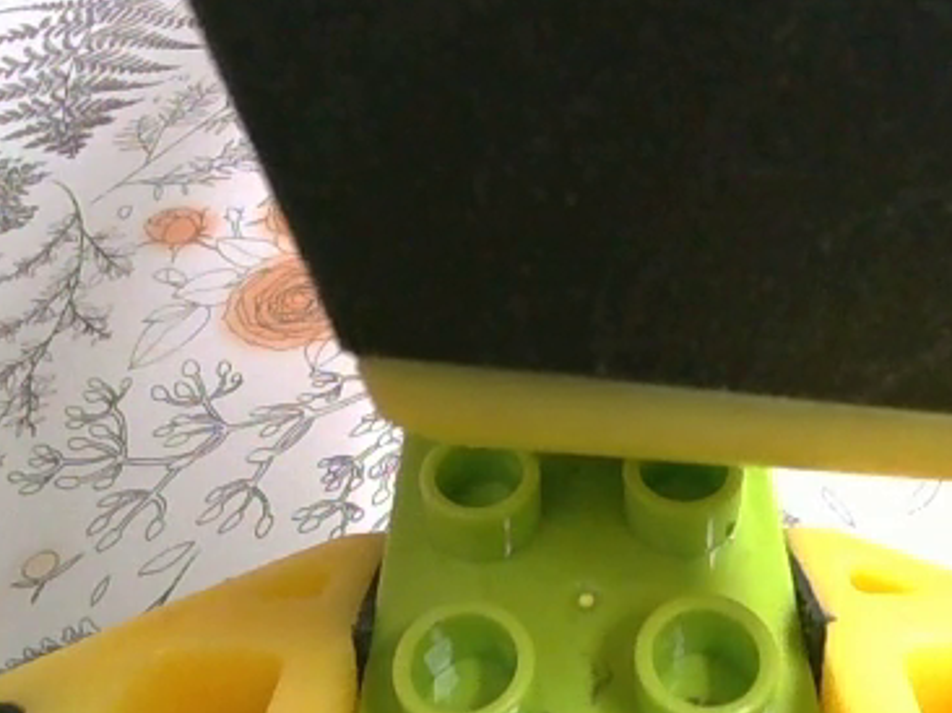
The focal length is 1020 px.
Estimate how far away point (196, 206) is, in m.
0.307
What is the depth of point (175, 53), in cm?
39.5
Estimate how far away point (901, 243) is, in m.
0.047
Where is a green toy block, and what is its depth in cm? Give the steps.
Location: (591, 672)
Opposite edges: (373, 638), (799, 638)
Span in pixels = 799 - 373 = 426 px
Physical span ≈ 3.0 cm
Depth = focal length × physical span / span in pixels = 1020 × 3.0 / 426 = 7.2 cm
